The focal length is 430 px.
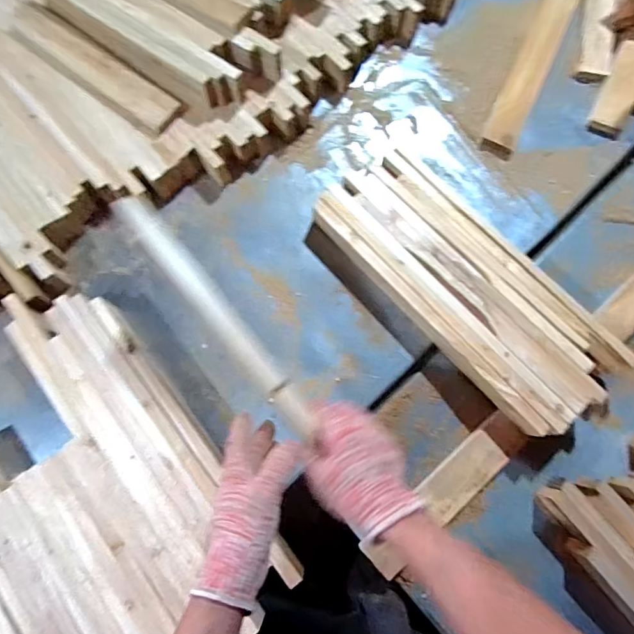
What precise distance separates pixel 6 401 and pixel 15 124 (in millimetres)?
455

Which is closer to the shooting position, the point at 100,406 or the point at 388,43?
the point at 100,406

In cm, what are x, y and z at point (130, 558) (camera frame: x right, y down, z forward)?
(-23.9, 31.1, 56.7)

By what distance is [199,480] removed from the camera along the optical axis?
0.60 meters

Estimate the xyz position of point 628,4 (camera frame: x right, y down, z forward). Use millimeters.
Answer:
(592, -594, 795)

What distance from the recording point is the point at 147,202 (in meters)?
0.72

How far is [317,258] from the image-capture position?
2.398 feet

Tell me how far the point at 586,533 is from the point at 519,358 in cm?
25.2

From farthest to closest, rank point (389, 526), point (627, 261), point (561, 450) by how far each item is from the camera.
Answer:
1. point (627, 261)
2. point (561, 450)
3. point (389, 526)

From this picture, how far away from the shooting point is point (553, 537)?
0.64 meters

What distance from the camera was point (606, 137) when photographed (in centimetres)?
76.7

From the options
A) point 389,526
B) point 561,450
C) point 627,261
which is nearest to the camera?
point 389,526

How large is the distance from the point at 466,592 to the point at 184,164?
0.71 m

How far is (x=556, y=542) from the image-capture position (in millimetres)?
634

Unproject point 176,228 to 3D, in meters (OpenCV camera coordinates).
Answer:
(-0.236, -0.149, 0.729)

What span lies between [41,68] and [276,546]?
33.92 inches

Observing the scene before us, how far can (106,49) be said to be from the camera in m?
0.74

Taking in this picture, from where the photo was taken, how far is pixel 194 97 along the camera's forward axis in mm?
714

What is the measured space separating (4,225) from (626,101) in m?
1.08

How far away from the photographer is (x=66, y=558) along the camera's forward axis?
0.57 metres

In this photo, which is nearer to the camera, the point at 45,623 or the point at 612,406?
the point at 45,623

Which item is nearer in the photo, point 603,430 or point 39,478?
point 39,478

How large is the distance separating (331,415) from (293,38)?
673 mm
